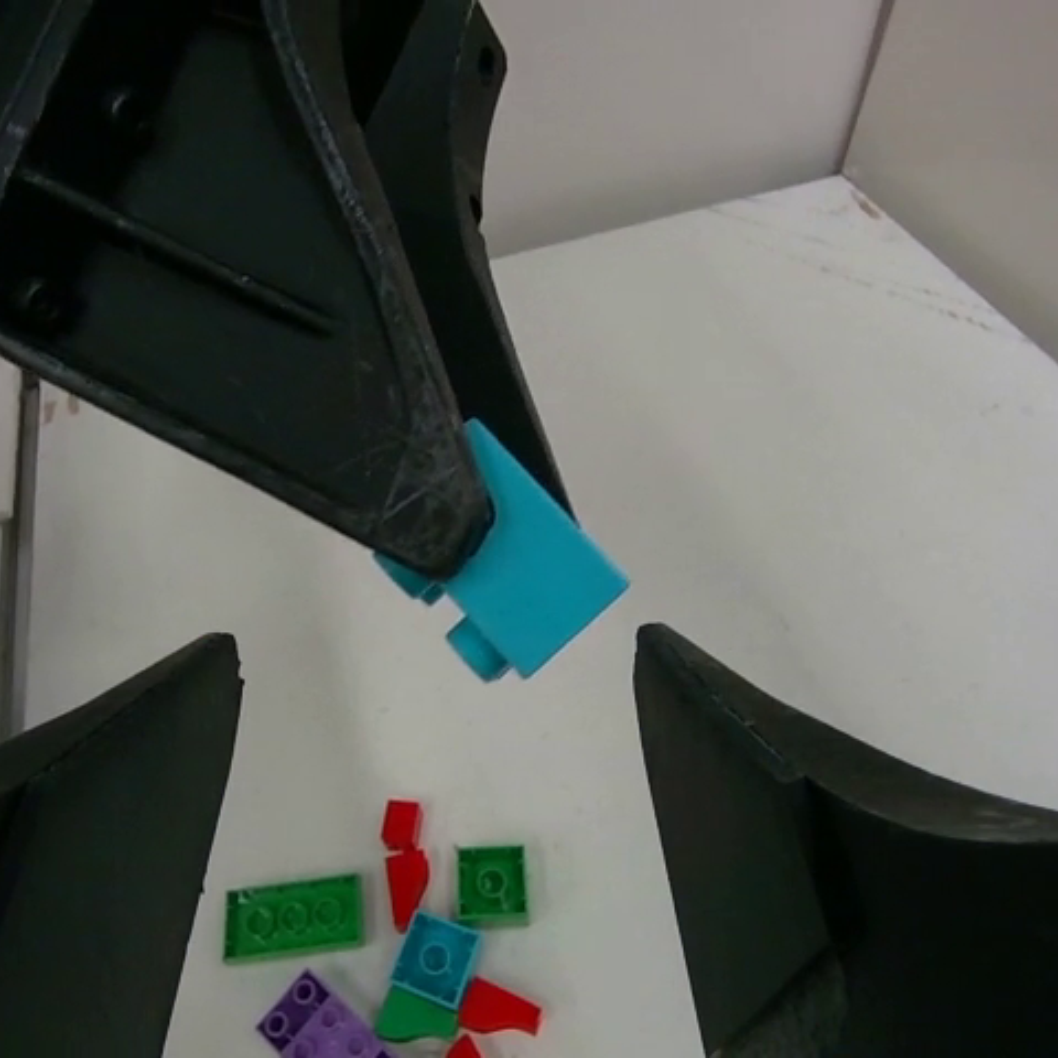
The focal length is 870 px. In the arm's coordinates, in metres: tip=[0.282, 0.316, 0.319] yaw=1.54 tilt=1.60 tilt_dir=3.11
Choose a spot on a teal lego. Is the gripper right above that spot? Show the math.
Teal lego: at (527, 578)
Where the gripper would land: (436, 647)
Gap right in the image ≈ 0.015 m
Gap up in the image ≈ -0.010 m, after correcting for the viewing angle (in raw pixels, the point is above the landing spot)
Image right, in the arm's axes = (cos(yaw), sin(yaw)) = (cos(1.54), sin(1.54)) = (0.031, 1.000)
Image up, in the arm's axes = (-sin(yaw), cos(yaw)) = (-1.000, 0.031)
Move = gap right × image right + gap up × image up = 0.015 × (0.031, 1.000) + (-0.010) × (-1.000, 0.031) = (0.010, 0.015) m
Target = tip + move = (0.282, 0.316) + (0.010, 0.015) = (0.292, 0.331) m
Distance to move = √(0.010² + 0.015²) = 0.018 m
Lined up (within 0.02 m)? 0.018 < 0.02, so yes
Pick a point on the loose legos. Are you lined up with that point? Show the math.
Loose legos: at (419, 948)
Where the gripper would land: (436, 647)
Gap right in the image ≈ -0.033 m
Gap up in the image ≈ 0.032 m, after correcting for the viewing angle (in raw pixels, the point is below the landing spot)
Image right, in the arm's axes = (cos(yaw), sin(yaw)) = (cos(1.54), sin(1.54)) = (0.031, 1.000)
Image up, in the arm's axes = (-sin(yaw), cos(yaw)) = (-1.000, 0.031)
Move = gap right × image right + gap up × image up = -0.033 × (0.031, 1.000) + 0.032 × (-1.000, 0.031) = (-0.033, -0.032) m
Target = tip + move = (0.282, 0.316) + (-0.033, -0.032) = (0.249, 0.284) m
Distance to move = √((-0.033)² + (-0.032)²) = 0.046 m
Lined up (within 0.02 m)? 0.046 ≥ 0.02, so no
